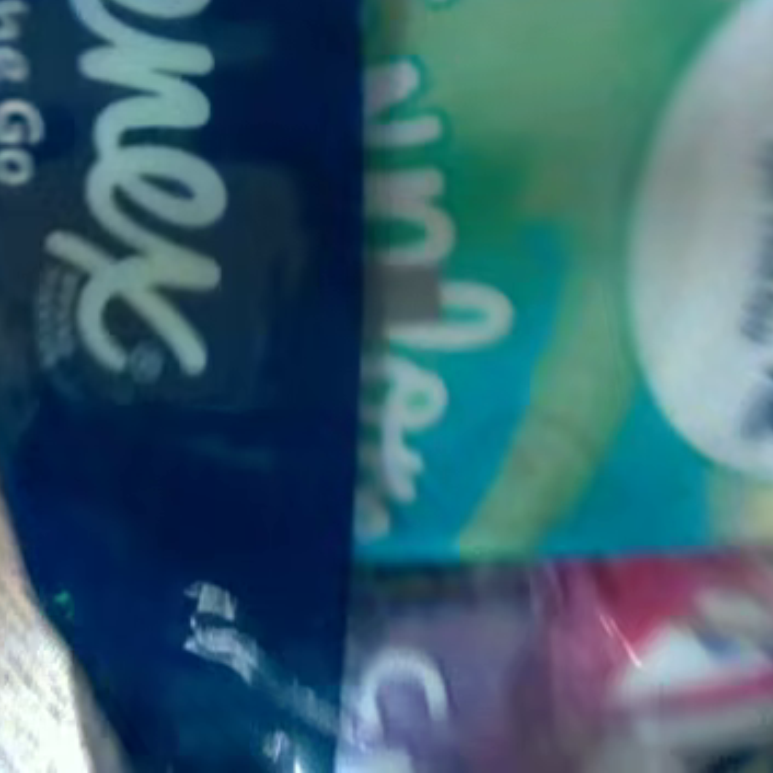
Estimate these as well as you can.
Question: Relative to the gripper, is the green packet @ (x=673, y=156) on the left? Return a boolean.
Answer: false

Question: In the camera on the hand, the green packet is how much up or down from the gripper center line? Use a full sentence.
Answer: The up/down offset of the green packet from the tool axis, in the tool frame, is 6 centimetres up.

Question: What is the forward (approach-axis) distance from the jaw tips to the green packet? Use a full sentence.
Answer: The axial distance from the jaws to the green packet is 3 centimetres.

